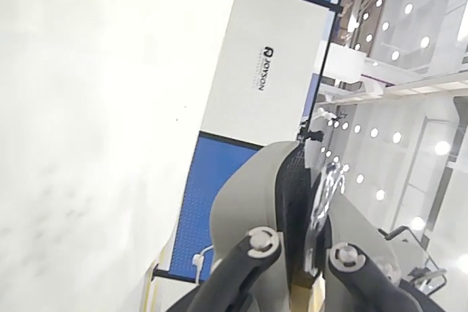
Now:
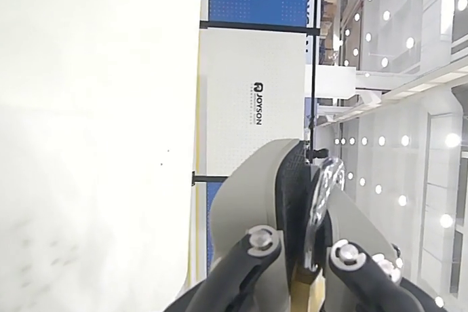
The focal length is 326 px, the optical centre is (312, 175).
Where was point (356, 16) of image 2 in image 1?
[378, 2]
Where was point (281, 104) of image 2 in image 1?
[287, 75]
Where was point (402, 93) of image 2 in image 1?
[405, 91]
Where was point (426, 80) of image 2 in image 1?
[432, 83]
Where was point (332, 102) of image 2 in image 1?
[334, 82]
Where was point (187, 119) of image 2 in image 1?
[207, 76]
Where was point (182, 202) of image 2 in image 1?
[183, 159]
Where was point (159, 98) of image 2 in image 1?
[190, 51]
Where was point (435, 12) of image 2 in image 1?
[456, 17]
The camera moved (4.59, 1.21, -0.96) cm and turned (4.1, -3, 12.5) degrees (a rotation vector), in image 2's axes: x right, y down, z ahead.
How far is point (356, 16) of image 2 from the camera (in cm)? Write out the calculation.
Same point in image 1: (378, 2)
Lens distortion: small
Without the rotation = (378, 2) rotated by (-4.1, 3, -12.5) degrees = (357, 18)
Disparity in y = 18 - 16 = 2 px, too small to triangulate
Depth ≈ 1103.6 cm
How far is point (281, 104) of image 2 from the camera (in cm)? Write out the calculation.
Same point in image 1: (287, 75)
Lens distortion: small
Without the rotation = (287, 75) rotated by (-4.1, 3, -12.5) degrees = (286, 106)
Disparity in x = 286 - 281 = 5 px, too small to triangulate
Depth ≈ 303.3 cm
